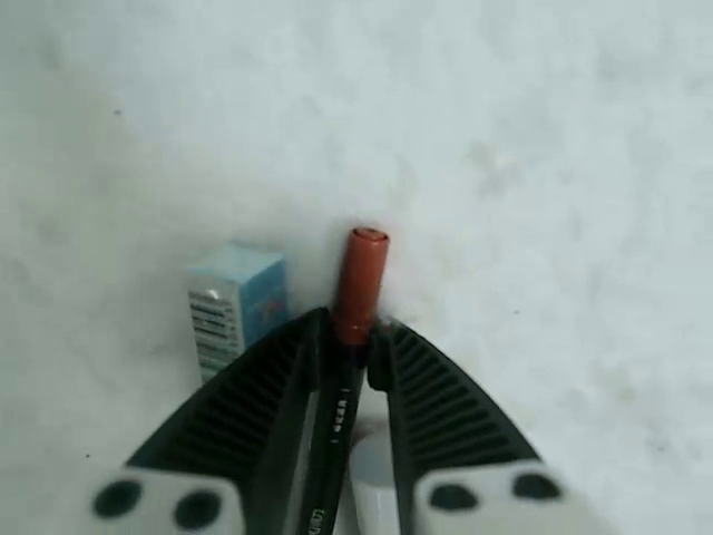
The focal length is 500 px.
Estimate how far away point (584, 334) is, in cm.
14.4
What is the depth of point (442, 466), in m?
0.09
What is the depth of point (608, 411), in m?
0.15
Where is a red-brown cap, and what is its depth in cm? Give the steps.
Location: (362, 273)
Edges: (347, 345), (370, 229)
Size in the image = sqrt((370 - 347)**2 + (345 - 229)**2) = 118 px
Actual size ~ 3.2 cm
Depth = focal length * actual size / size in the image = 500 * 3.2 / 118 = 13.6 cm
